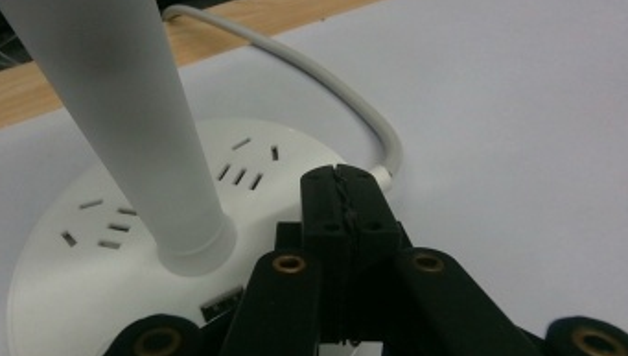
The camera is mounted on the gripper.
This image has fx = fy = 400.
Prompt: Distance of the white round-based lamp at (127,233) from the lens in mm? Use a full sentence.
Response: In camera coordinates, the white round-based lamp at (127,233) has a depth of 124mm.

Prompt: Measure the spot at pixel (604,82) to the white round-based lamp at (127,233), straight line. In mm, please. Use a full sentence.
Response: The real-world distance between the spot at pixel (604,82) and the white round-based lamp at (127,233) is approximately 238mm.

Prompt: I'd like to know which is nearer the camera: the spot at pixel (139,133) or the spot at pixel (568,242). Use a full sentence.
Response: From the camera's viewpoint, the closer of the spot at pixel (139,133) and the spot at pixel (568,242) is the spot at pixel (139,133).

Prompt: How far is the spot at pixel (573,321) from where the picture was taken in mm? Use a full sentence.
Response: The spot at pixel (573,321) has a depth from the camera of 60mm.

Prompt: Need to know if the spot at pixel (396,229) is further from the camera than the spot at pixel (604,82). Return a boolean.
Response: false

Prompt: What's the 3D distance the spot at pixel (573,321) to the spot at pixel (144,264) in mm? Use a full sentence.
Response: Taking depth into account, the spot at pixel (573,321) and the spot at pixel (144,264) are 106mm apart.

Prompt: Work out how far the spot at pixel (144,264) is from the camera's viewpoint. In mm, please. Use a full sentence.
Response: Measured from the camera, the spot at pixel (144,264) is 117mm away.

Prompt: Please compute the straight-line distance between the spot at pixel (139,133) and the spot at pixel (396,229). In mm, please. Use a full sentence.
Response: Measured point to point, the spot at pixel (139,133) and the spot at pixel (396,229) are 54mm apart.

